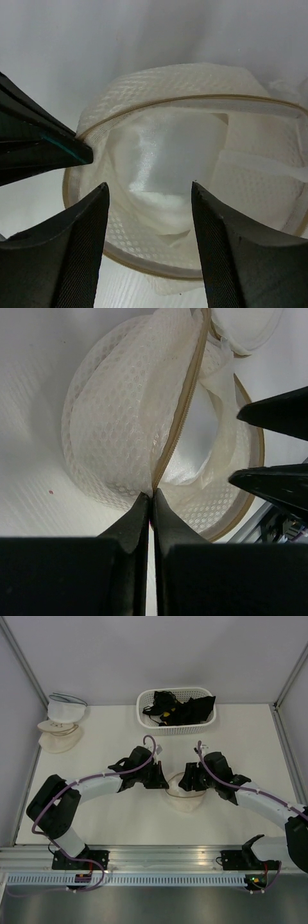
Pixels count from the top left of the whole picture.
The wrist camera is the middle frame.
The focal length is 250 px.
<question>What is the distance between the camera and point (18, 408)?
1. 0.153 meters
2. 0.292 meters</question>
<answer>1</answer>
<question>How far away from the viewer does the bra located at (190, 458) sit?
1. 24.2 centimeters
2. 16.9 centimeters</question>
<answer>1</answer>
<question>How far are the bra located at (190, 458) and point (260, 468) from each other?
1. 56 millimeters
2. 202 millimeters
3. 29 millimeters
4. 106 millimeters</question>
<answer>4</answer>
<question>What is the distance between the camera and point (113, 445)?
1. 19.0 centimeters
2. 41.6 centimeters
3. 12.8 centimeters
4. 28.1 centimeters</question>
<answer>3</answer>
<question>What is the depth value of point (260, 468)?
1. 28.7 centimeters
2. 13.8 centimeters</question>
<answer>2</answer>
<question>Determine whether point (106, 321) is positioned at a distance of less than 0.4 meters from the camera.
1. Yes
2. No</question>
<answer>1</answer>
